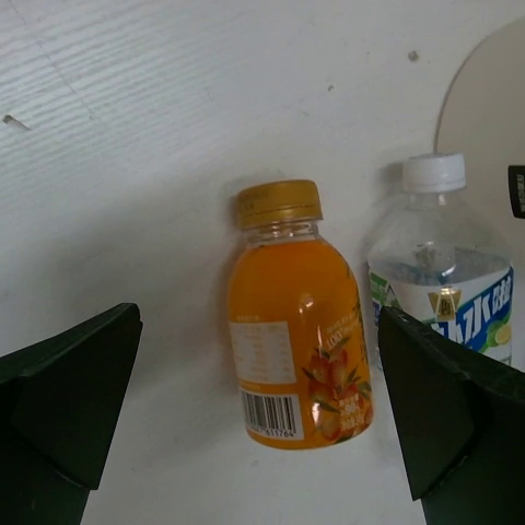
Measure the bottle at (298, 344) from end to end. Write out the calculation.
Actual span ≈ 11.3 cm
Opposite edges: (276, 183), (313, 446)
Span in pixels = √((313 - 276)² + (446 - 183)²) = 266 px
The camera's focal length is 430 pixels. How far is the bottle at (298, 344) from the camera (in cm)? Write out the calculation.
Distance from the camera = focal length · actual span / span in pixels = 430 · 11.3 / 266 = 18.3 cm
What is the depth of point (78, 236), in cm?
19.8
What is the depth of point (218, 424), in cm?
24.6
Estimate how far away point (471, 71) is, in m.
0.243
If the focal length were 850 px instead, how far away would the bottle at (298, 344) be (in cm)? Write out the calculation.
Distance from the camera = focal length · actual span / span in pixels = 850 · 11.3 / 266 = 36.1 cm
